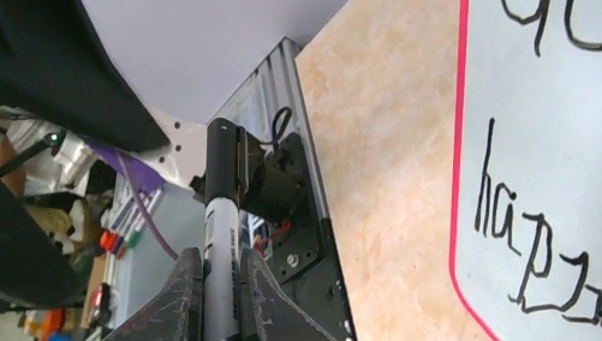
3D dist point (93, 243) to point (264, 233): 305.2cm
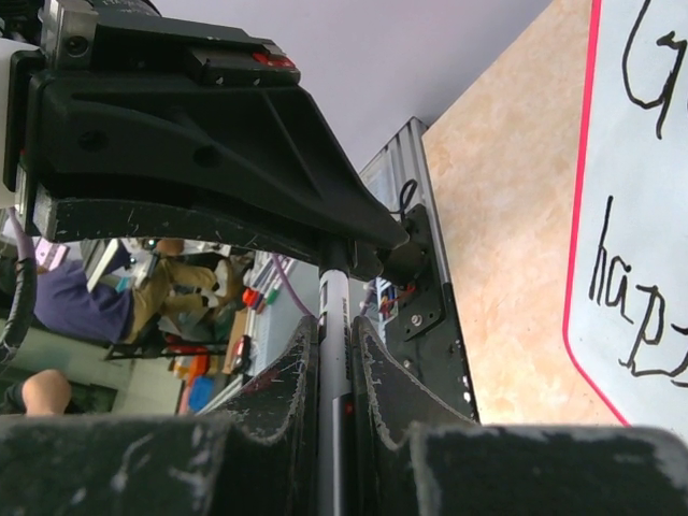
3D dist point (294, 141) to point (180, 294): 352.1cm
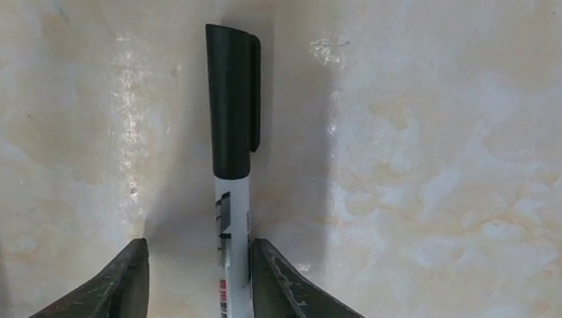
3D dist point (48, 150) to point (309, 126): 8.1cm
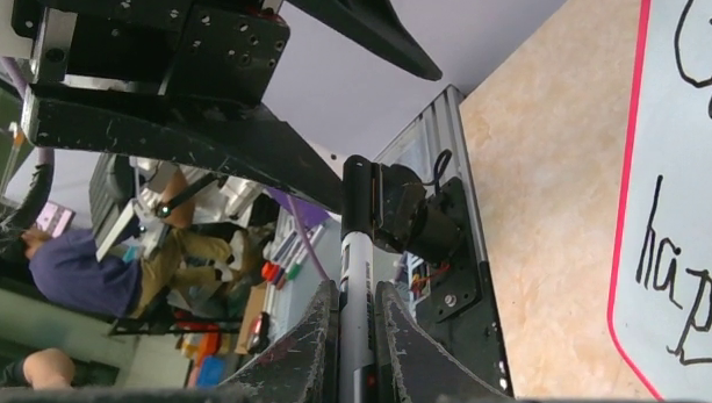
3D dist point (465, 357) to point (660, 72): 35.7cm
